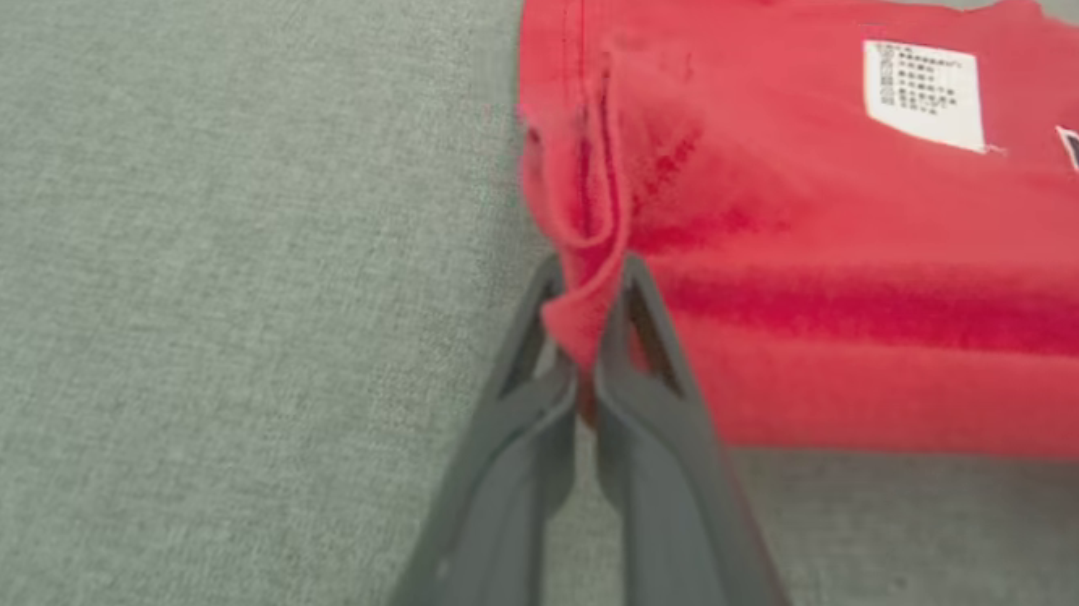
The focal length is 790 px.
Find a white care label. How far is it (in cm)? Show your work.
Location: (917, 76)
Endpoints: (865, 84), (979, 103)
Span in the image = √((979 − 865)² + (103 − 84)²) = 116 px
Real span ≈ 3.5 cm
Distance from the camera = focal length × real span / span in the image = 790 × 3.5 / 116 = 23.8 cm
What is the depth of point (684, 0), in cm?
25.6
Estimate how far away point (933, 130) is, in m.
0.220
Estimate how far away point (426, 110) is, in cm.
21.8
